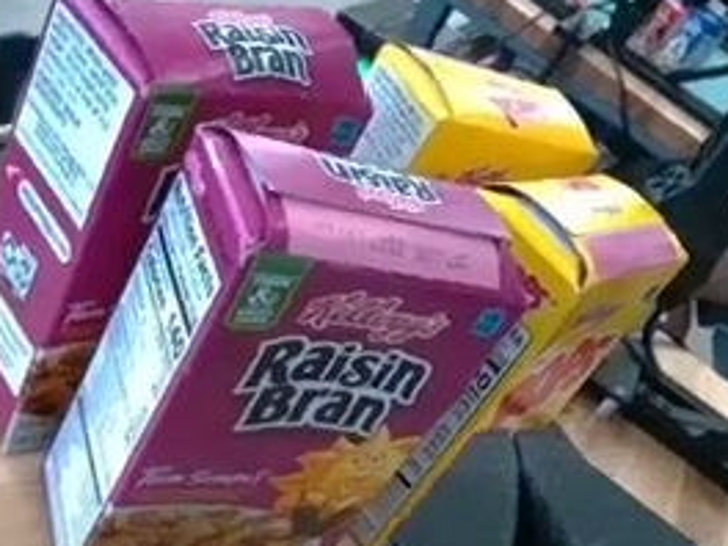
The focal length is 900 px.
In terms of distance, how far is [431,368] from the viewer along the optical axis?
21.0 cm

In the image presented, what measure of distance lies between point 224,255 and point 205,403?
36mm

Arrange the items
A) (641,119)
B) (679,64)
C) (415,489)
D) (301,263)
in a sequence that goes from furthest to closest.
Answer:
(679,64), (641,119), (415,489), (301,263)

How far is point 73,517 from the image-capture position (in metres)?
0.23

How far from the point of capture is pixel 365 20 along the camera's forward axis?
2305 mm

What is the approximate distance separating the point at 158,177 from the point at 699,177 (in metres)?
0.52

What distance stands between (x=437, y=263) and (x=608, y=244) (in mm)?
68

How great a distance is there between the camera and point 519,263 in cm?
23.3

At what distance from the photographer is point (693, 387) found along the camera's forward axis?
817mm

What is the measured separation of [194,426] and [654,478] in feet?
1.87

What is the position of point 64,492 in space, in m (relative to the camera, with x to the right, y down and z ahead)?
(-0.077, 0.057, 0.237)

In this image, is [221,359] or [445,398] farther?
[445,398]

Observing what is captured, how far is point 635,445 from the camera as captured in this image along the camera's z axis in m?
0.71

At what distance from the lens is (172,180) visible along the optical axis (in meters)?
0.21

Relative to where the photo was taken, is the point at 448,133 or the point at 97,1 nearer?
the point at 97,1

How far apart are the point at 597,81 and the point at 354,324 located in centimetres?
154.0

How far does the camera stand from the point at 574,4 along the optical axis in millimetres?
1799

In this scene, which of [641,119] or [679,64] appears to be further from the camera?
[679,64]

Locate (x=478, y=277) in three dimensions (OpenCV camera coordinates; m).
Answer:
(0.026, 0.001, 0.198)

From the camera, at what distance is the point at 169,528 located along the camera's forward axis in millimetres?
220

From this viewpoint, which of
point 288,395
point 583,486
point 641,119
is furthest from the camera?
point 641,119

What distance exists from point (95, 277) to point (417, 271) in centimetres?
8.6

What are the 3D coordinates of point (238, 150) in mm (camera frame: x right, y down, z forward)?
(-25, -25, 187)
